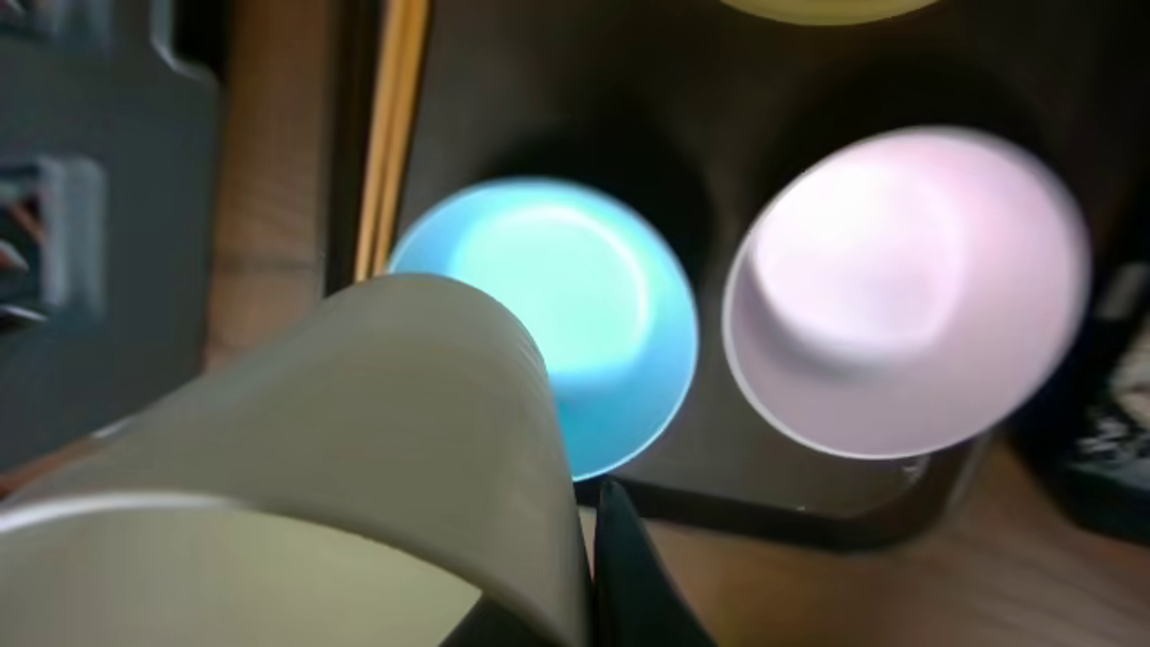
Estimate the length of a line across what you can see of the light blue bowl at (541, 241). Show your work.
Physical span: about 11.5 cm
Edge pixels: (468, 189), (671, 419)
Apparent span = sqrt((671 - 468)^2 + (419 - 189)^2) = 307 px
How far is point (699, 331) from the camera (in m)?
0.263
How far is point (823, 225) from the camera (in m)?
0.243
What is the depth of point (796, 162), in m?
0.240
